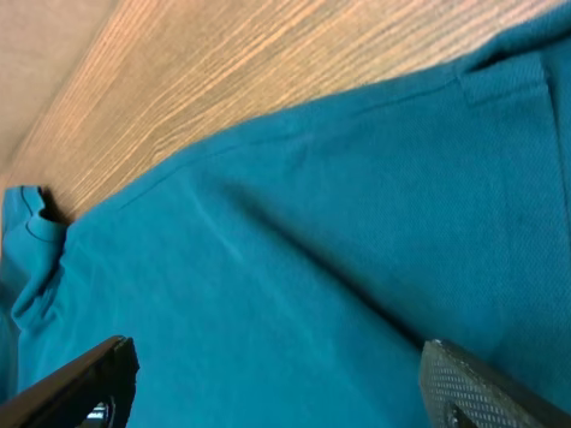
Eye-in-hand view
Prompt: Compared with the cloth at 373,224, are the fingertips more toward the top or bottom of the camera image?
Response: The fingertips are closer to the bottom edge than the cloth at 373,224.

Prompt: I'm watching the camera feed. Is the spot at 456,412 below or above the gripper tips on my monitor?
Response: The spot at 456,412 appears below the gripper tips in the picture.

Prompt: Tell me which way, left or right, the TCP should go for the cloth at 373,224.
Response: My answer: right.

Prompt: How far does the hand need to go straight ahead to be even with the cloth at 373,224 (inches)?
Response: 3.3 inches along the approach axis.

